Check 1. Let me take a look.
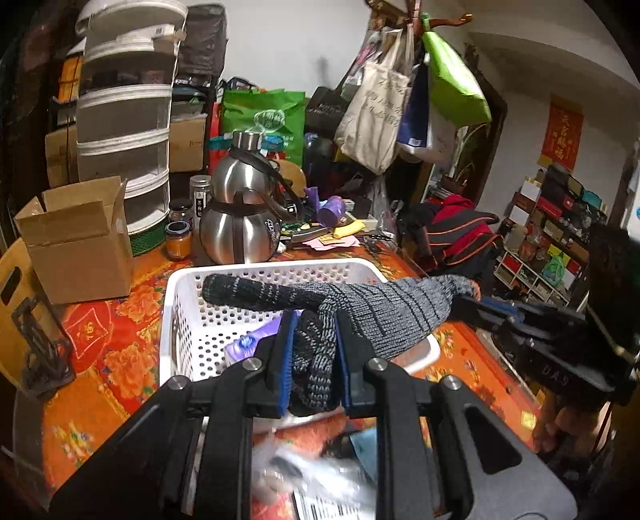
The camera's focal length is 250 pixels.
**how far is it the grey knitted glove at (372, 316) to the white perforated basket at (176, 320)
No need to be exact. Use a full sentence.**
Measured in 3D, the distance from the grey knitted glove at (372, 316) to the white perforated basket at (176, 320) is 0.23 m.

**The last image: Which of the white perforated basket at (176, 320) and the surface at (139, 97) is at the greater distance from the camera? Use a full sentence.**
Of the pair the white perforated basket at (176, 320) and the surface at (139, 97), the one farther out is the surface at (139, 97).

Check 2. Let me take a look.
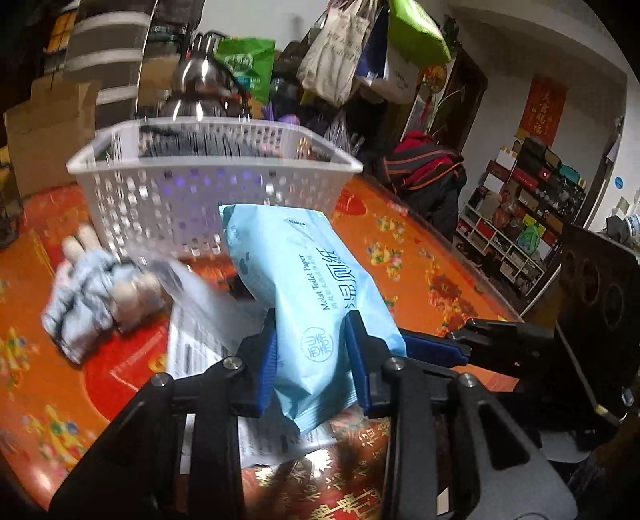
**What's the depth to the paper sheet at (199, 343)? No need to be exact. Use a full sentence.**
Seen from the camera, the paper sheet at (199, 343) lies at a depth of 0.16 m.

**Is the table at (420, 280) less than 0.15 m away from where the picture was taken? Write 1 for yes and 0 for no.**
0

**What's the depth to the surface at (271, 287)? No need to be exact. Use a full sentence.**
The distance between the camera and the surface at (271, 287) comes out to 0.13 m.

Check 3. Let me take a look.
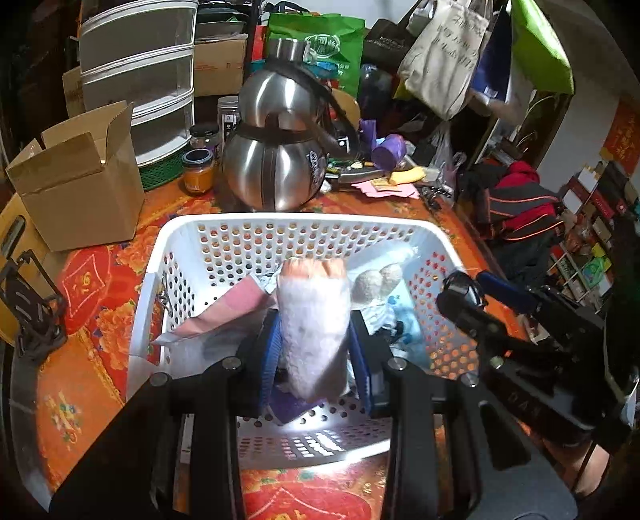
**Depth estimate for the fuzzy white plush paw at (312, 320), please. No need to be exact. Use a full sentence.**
From where the picture was taken, the fuzzy white plush paw at (312, 320) is about 0.11 m away.

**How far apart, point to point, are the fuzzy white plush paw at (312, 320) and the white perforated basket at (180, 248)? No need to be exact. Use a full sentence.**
distance from the fuzzy white plush paw at (312, 320) to the white perforated basket at (180, 248) is roughly 0.17 m

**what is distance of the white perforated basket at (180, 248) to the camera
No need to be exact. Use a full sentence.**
Seen from the camera, the white perforated basket at (180, 248) lies at a depth of 0.22 m.

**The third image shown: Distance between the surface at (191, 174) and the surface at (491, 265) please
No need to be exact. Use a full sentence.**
The surface at (191, 174) and the surface at (491, 265) are 0.64 m apart.

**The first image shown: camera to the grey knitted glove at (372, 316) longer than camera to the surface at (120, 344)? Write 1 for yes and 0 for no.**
0

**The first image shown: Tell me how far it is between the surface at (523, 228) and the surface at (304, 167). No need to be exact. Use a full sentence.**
Taking depth into account, the surface at (523, 228) and the surface at (304, 167) are 2.48 m apart.

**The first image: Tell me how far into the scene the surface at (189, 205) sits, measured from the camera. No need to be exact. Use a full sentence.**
Measured from the camera, the surface at (189, 205) is 0.51 m away.

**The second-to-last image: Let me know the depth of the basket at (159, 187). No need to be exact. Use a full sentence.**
Seen from the camera, the basket at (159, 187) lies at a depth of 0.17 m.

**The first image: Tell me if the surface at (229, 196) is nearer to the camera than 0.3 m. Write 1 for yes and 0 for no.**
0

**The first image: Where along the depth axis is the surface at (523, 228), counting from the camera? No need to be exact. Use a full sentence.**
The surface at (523, 228) is at a depth of 1.96 m.

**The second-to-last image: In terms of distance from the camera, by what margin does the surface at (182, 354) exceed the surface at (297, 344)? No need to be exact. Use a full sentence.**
Taking the surface at (297, 344) as the reference, the surface at (182, 354) is farther away by 0.05 m.

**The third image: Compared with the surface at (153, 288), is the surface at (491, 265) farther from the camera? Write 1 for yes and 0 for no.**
1

